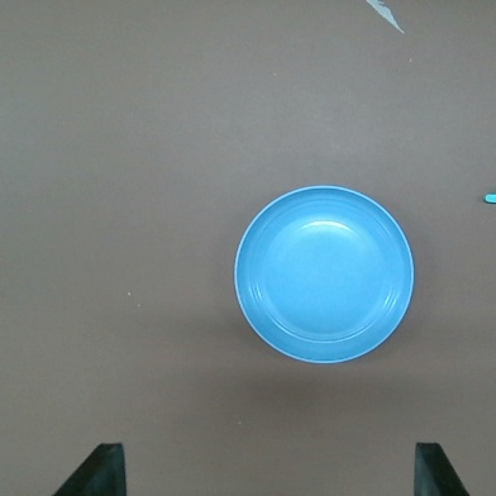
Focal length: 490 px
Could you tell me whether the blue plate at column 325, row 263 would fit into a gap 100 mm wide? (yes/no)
no
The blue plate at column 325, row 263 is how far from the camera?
55.7 cm
